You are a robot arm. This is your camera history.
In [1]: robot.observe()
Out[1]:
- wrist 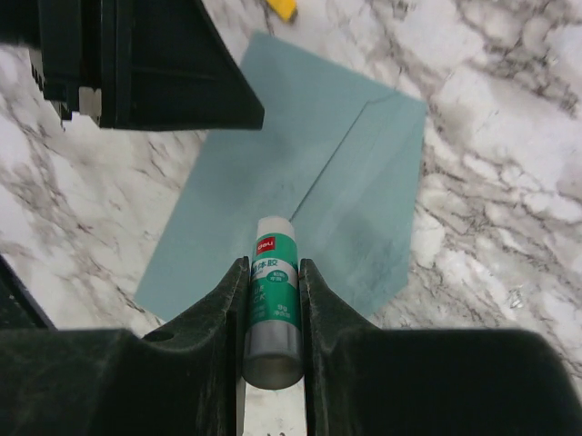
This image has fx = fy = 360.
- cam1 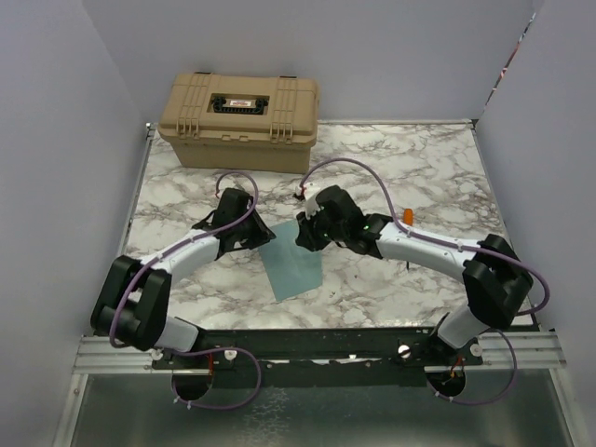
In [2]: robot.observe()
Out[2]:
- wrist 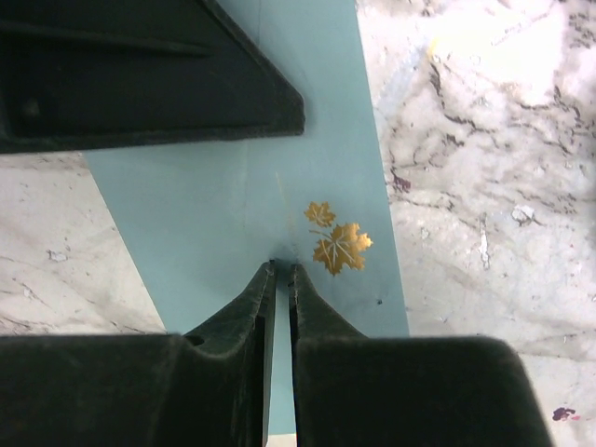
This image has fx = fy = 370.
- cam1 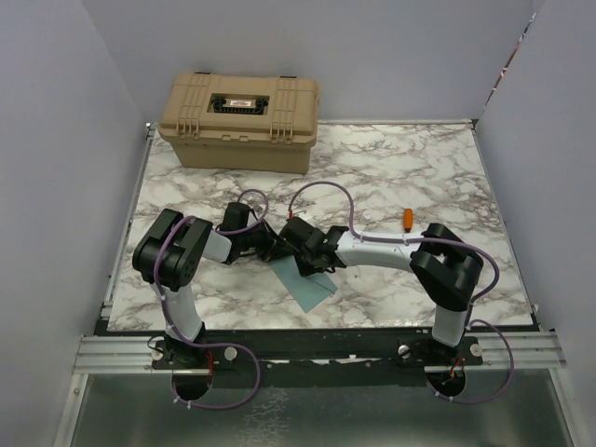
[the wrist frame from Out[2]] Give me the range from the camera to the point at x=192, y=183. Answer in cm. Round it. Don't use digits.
Fourteen centimetres
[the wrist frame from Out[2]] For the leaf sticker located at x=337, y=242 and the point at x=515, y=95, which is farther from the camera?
The leaf sticker located at x=337, y=242
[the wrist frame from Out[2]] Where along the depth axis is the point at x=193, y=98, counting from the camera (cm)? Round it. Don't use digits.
Ten centimetres
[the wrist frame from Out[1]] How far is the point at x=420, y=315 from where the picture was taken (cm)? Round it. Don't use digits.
Twenty-three centimetres
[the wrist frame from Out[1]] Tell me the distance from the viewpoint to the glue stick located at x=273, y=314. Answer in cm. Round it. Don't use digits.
Eleven centimetres
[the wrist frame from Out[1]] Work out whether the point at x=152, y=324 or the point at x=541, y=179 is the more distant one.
The point at x=152, y=324
